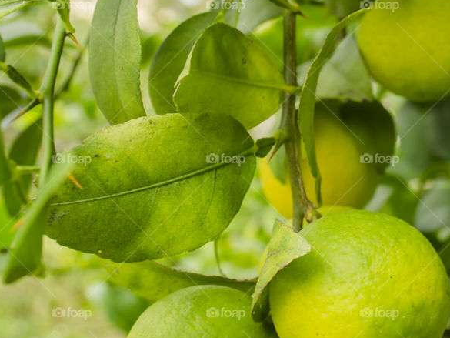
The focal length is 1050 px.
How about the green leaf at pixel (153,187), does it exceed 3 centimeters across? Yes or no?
Yes
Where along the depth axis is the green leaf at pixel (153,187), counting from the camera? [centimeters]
35.4 centimeters, roughly.
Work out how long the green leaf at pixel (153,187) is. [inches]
About 2.9 inches.
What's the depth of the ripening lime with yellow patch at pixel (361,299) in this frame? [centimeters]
Approximately 34.0 centimeters.
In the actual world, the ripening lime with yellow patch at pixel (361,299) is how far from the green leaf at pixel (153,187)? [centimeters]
Close to 7.9 centimeters.
